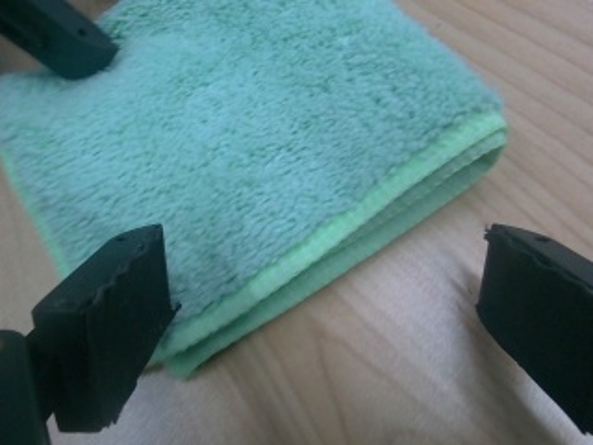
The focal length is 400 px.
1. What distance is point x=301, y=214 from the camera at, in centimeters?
It's about 9.9 cm away.
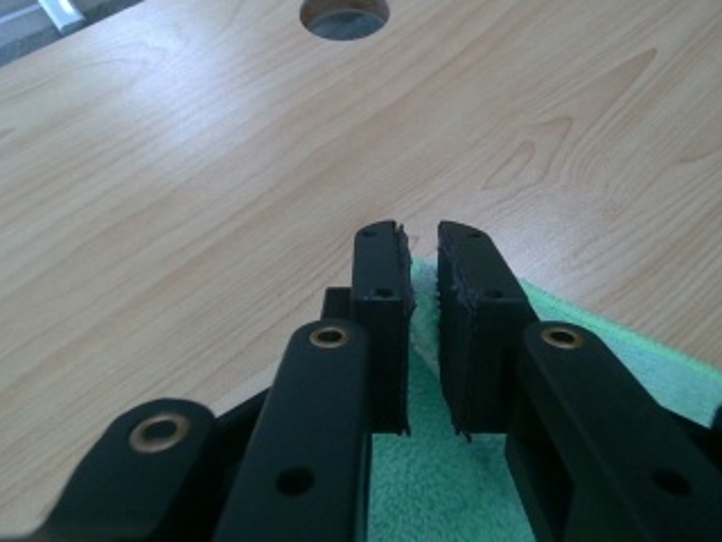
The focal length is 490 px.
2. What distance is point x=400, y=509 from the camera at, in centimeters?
It's about 13.8 cm away.
